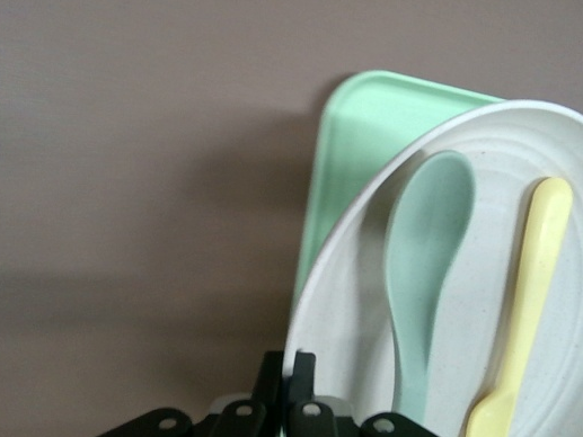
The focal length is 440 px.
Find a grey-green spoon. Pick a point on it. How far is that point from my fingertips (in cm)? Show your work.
Where the fingertips would meet: at (288, 395), depth ≈ 16.4 cm
Grey-green spoon: at (431, 213), depth ≈ 14.2 cm
Ahead = object depth - fingertip depth = 14.2 - 16.4 = -2.2 cm
Right of the fingertips ≈ 4.8 cm
Down from the fingertips ≈ -6.8 cm
Straight-line distance = sqrt(ahead^2 + right^2 + down^2) = sqrt((-2.2)^2 + 4.8^2 + (-6.8)^2) = 8.6 cm
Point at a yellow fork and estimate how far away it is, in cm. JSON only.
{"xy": [491, 416], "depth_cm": 18.5}
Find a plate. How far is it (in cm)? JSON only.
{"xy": [519, 141], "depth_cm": 16.1}
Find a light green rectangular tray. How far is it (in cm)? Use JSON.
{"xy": [378, 112], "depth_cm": 26.0}
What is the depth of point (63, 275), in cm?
23.4
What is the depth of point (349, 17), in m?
0.25
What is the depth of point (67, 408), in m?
0.25
